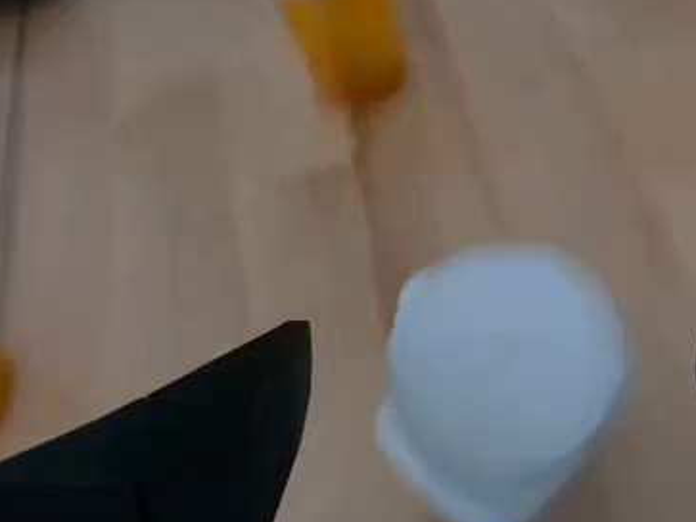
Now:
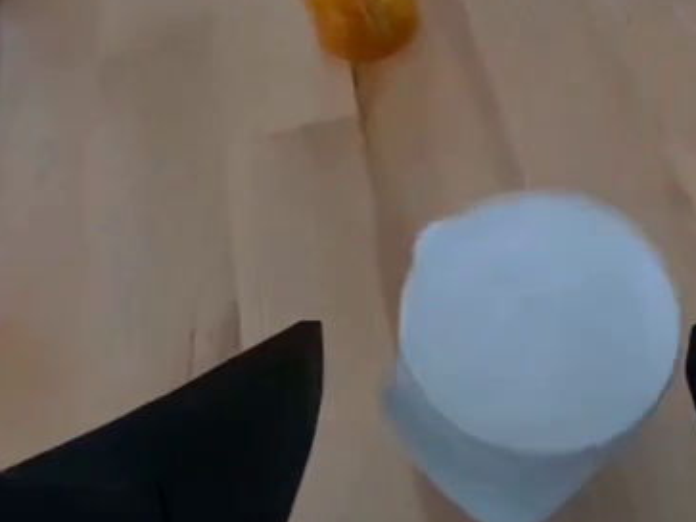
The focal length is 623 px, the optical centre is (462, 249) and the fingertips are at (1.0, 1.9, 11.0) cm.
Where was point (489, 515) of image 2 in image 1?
out of view
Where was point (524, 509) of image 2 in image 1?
[503, 518]
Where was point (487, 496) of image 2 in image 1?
[473, 506]
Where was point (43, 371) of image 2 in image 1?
[73, 410]
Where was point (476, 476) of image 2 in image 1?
[463, 488]
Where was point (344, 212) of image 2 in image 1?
[344, 251]
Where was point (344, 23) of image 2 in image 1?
[338, 79]
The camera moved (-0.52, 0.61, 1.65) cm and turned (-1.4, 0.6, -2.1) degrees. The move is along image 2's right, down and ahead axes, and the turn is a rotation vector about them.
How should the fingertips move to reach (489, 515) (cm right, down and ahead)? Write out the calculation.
Match in image 1: out of view, so can't triangulate
Depth by eye ~ 10.2 cm
Right of the camera = (x - centre x) * depth / focal length = (489 - 462) * 10.2 / 623 = 0.4 cm
Down from the camera = (y - centre y) * depth / focal length = (515 - 249) * 10.2 / 623 = 4.4 cm
Offset = (right, down, depth) - fingertips = (0.4, 4.4, 10.2) - (1.0, 1.9, 11.0) = (-0.6, 2.5, -0.8) cm
Between the fingers? no
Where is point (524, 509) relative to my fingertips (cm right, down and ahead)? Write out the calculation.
Match in image 1: (503, 518)
Lens distortion: small
Without the rotation = (503, 518) rotated by (1.4, -0.6, 2.1) degrees = (487, 501)
Parallax in x = 487 - 524 = -37 px
Pixels from centre = 487 - 462 = 25 px
Depth = (focal length * move right - pixels from centre * move ahead) / parallax = (623 * (-0.52) - 25 * 1.65) / (-37) = (-323.96 - 41.25) / (-37) = -365.21 / (-37) = 9.9 cm
Right of the camera = (x - centre x) * depth / focal length = (524 - 462) * 9.9 / 623 = 1.0 cm
Down from the camera = (y - centre y) * depth / focal length = (509 - 249) * 9.9 / 623 = 4.1 cm
Offset = (right, down, depth) - fingertips = (1.0, 4.1, 9.9) - (1.0, 1.9, 11.0) = (0.0, 2.2, -1.1) cm
Between the fingers? maybe
